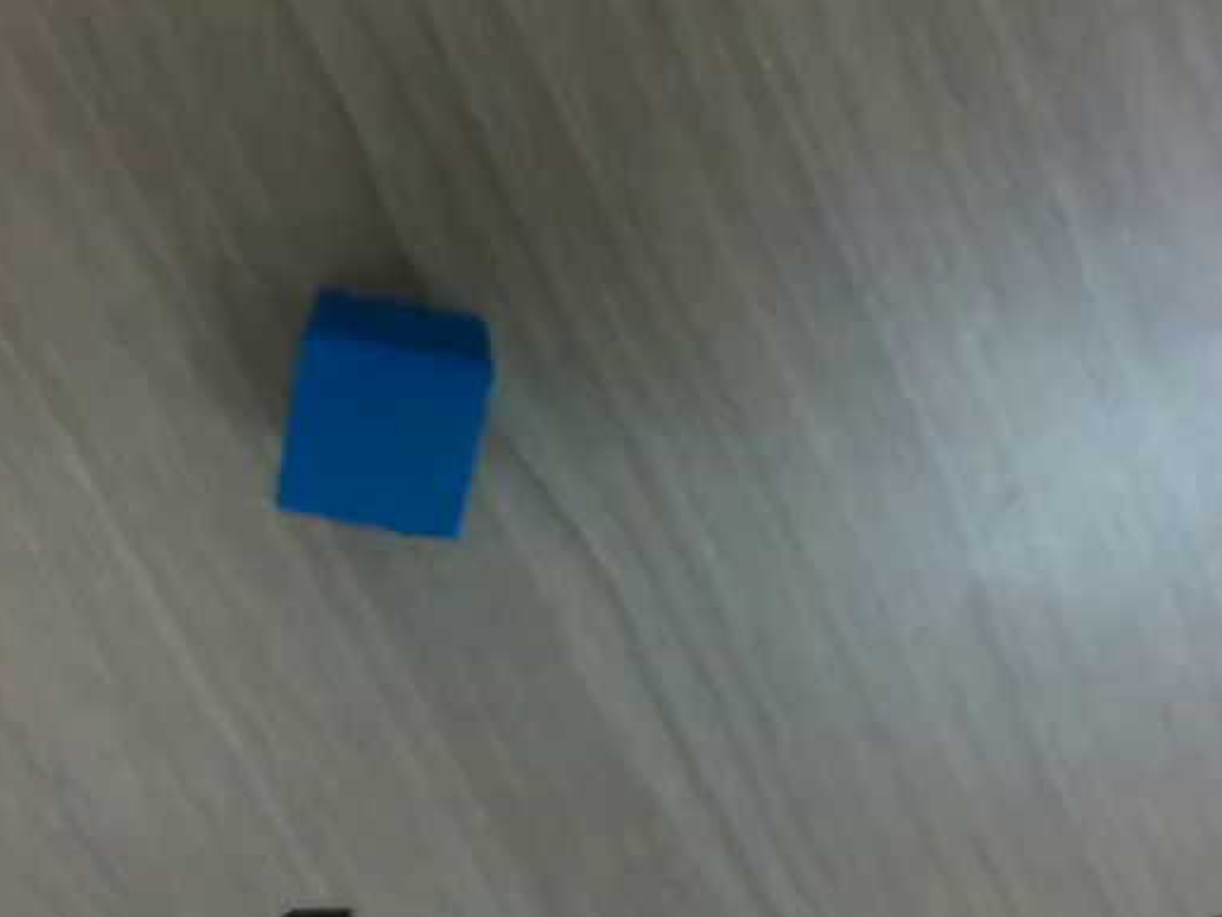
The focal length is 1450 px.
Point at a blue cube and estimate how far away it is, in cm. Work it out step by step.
Position in the image: (394, 377)
Opposite edges: (295, 396), (479, 432)
Size in pixels = √((479 - 295)² + (432 - 396)²) = 187 px
Actual size ≈ 2.4 cm
Distance = focal length × actual size / size in pixels = 1450 × 2.4 / 187 = 18.6 cm
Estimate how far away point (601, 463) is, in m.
0.220
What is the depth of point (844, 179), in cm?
20.7
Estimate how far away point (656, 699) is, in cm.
23.4
